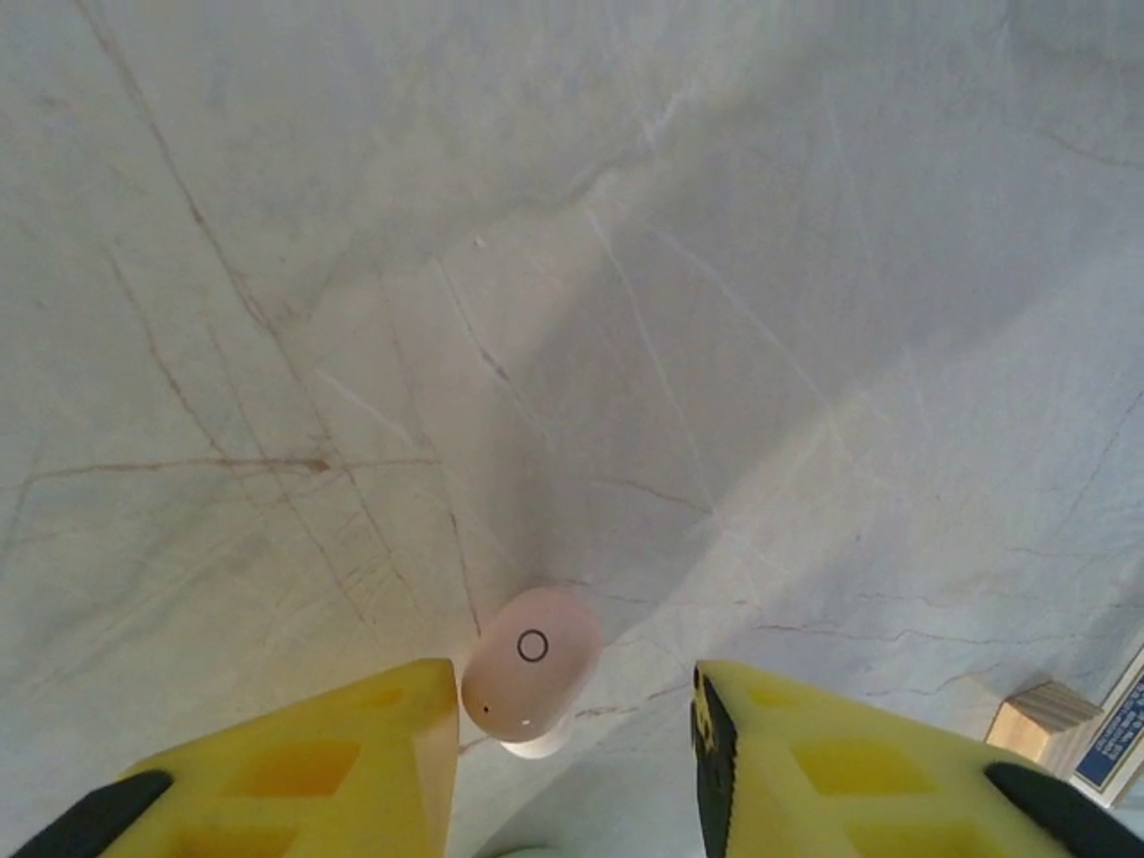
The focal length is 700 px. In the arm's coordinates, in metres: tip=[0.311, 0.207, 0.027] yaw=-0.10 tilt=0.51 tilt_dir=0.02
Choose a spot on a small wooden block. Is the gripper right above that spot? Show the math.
Small wooden block: pixel (1041, 721)
Going straight down, the gripper lands at: (574, 696)
Error right in the image ~ 0.153 m
Error up in the image ~ -0.087 m
Image right, in the arm's axes = (cos(yaw), sin(yaw)) = (cos(-0.10), sin(-0.10)) = (0.995, -0.100)
Image up, in the arm's axes = (-sin(yaw), cos(yaw)) = (0.100, 0.995)
Move = error right * image right + error up * image up = 0.153 * (0.995, -0.100) + (-0.087) * (0.100, 0.995) = (0.144, -0.102) m
Goal = tip + move = (0.311, 0.207) + (0.144, -0.102) = (0.455, 0.105) m
Distance to move = sqrt(0.144**2 + (-0.102)**2) = 0.176 m
Lined up (within 0.02 m)? 0.176 >= 0.02, so no
